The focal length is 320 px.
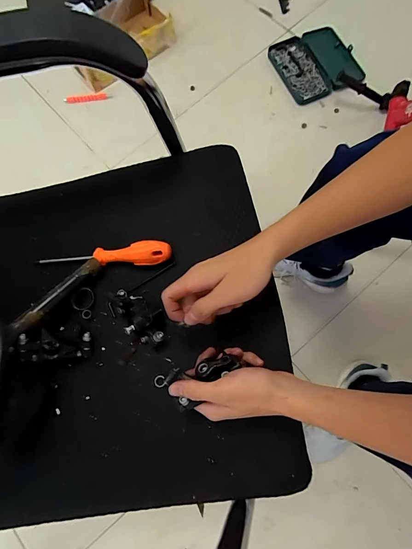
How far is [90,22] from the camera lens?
321mm

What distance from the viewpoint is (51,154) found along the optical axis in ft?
3.44

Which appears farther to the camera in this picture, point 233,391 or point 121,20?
point 121,20

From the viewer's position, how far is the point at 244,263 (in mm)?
319

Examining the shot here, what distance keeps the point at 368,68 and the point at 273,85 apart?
42.2 cm

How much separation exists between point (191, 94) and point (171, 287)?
979mm

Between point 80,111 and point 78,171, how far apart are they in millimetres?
187

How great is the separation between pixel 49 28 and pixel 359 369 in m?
0.80

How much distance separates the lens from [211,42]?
1137 mm

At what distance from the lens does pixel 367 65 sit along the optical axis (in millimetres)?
1240

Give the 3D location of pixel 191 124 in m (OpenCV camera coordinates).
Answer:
(-0.048, -0.490, 1.071)

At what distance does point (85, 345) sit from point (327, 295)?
27.07 inches

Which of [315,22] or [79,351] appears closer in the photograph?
[79,351]

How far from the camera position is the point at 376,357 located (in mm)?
797

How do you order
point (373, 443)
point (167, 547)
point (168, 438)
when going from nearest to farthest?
1. point (373, 443)
2. point (168, 438)
3. point (167, 547)

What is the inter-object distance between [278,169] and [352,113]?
314 millimetres

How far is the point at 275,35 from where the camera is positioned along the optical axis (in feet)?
3.73

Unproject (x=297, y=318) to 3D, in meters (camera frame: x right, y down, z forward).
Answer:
(0.253, 0.124, 0.874)

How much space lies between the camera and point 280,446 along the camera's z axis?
36.5 centimetres

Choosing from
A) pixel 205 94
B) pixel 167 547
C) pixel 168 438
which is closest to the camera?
pixel 168 438

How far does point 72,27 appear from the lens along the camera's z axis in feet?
1.03

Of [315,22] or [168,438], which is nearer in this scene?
[168,438]

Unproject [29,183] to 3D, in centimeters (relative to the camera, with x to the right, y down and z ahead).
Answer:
(-57.9, -29.4, 103.8)
